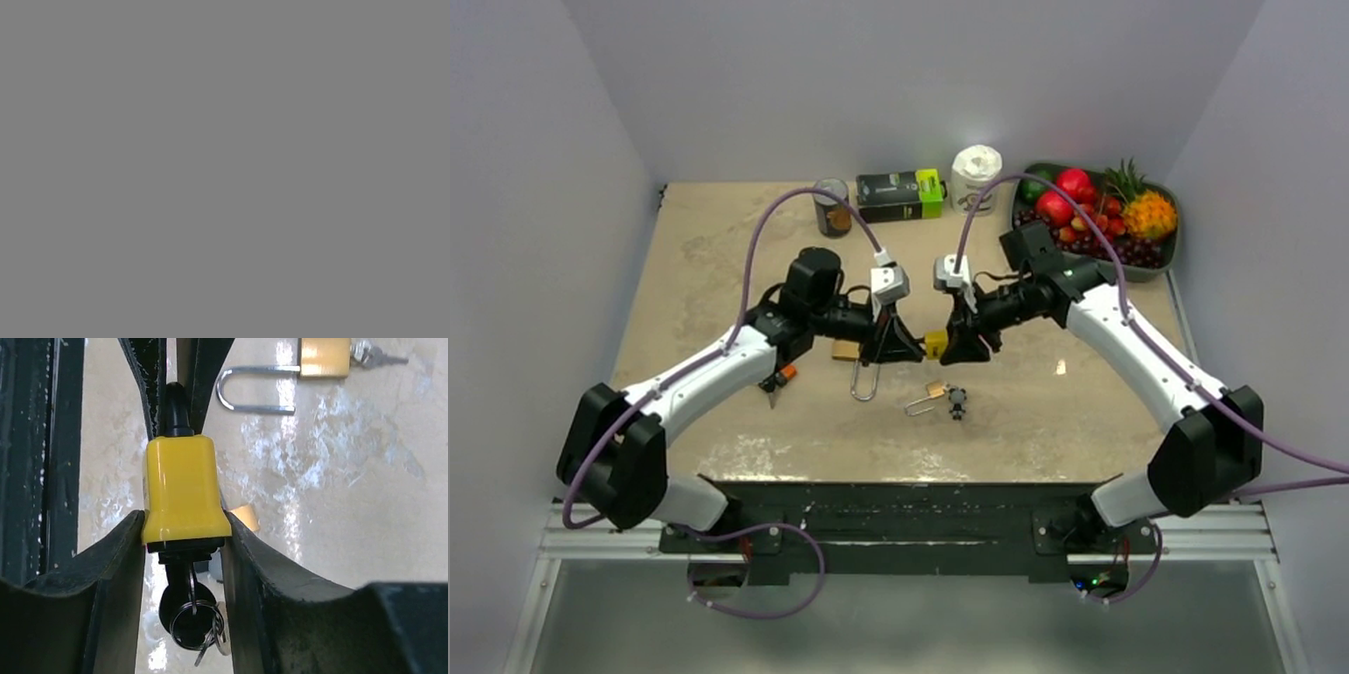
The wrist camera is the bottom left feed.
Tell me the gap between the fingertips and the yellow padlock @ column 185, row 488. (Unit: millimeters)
42 mm.
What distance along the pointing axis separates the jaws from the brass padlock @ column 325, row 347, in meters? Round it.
0.22 m.
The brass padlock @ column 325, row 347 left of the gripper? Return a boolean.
False
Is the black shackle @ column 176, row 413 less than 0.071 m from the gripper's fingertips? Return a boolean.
True
